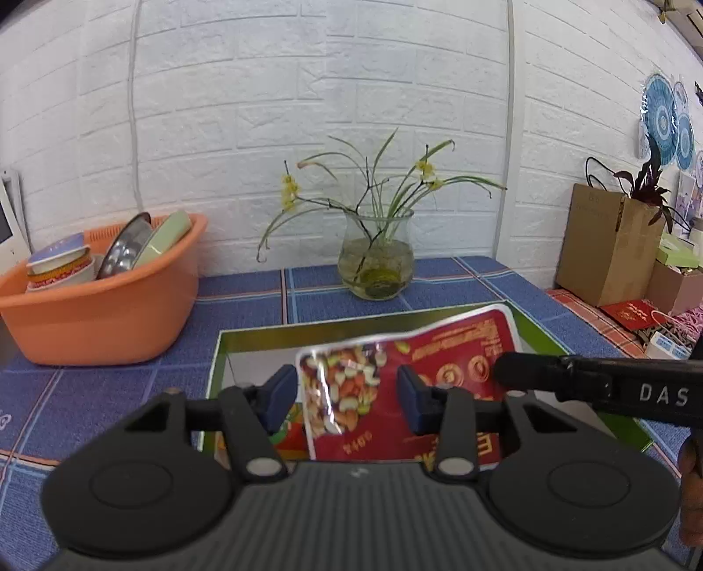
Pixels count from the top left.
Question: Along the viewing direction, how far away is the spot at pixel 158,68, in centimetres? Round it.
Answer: Roughly 34 cm.

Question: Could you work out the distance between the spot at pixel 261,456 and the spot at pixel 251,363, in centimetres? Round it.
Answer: I'd say 22 cm.

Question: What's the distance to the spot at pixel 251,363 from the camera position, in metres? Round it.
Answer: Approximately 0.27 m.

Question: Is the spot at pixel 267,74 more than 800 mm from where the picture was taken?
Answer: No

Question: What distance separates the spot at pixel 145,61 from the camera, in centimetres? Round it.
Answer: I'd estimate 33 cm.

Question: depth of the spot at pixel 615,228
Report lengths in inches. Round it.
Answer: About 20 in from the camera.

